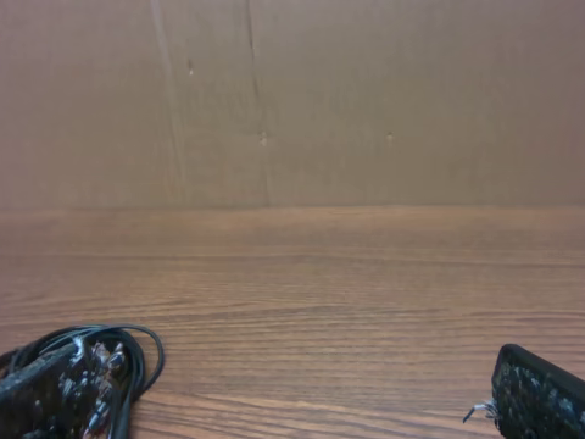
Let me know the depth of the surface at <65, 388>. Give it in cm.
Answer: 7.9
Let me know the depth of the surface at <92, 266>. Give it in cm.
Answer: 53.4
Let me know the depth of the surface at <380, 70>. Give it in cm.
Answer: 54.7
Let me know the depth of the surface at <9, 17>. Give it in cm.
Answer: 61.2
